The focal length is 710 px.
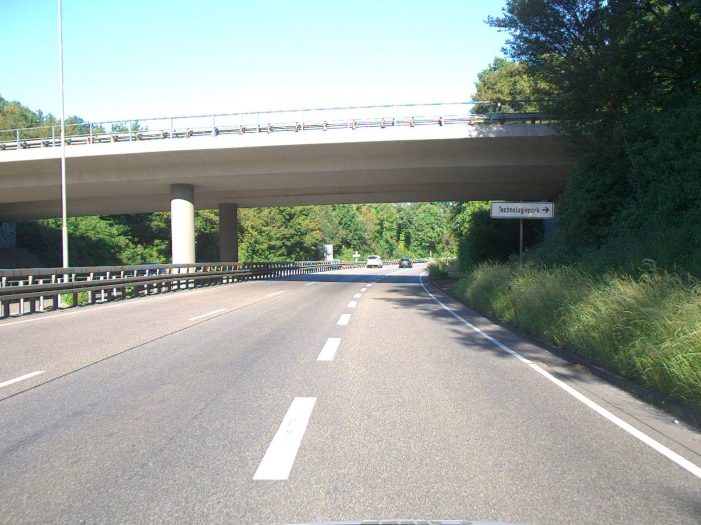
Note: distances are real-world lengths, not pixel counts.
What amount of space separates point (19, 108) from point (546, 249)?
7182 centimetres

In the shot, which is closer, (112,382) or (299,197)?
(112,382)

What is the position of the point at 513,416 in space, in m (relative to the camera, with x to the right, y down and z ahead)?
(1.65, 1.48, 7.08)

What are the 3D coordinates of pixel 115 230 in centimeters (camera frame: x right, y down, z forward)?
(-2329, -301, 7121)

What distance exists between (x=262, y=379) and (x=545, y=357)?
15.9 ft

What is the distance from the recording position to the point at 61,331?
14.4 m

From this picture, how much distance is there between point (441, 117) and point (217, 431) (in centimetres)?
2674

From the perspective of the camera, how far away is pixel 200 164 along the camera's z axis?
35241 millimetres

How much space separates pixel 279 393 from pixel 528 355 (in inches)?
200

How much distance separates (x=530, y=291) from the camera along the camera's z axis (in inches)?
559

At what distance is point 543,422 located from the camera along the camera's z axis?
6792 mm

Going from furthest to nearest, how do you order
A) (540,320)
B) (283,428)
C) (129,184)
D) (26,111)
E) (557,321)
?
(26,111)
(129,184)
(540,320)
(557,321)
(283,428)

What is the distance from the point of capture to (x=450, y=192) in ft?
143

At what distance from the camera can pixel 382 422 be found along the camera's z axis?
6775mm

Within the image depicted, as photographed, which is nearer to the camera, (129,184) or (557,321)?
(557,321)

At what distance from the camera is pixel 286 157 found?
111 ft

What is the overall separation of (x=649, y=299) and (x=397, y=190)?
33847 millimetres

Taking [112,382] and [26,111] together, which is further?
[26,111]

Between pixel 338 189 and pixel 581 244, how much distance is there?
21.6m

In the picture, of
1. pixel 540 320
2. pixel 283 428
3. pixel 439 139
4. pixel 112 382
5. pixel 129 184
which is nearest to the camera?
pixel 283 428

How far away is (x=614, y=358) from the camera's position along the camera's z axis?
9.76 m

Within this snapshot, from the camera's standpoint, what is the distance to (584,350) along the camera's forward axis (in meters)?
11.0

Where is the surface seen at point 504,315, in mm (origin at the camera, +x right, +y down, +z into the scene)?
(3827, 1244, 17379)
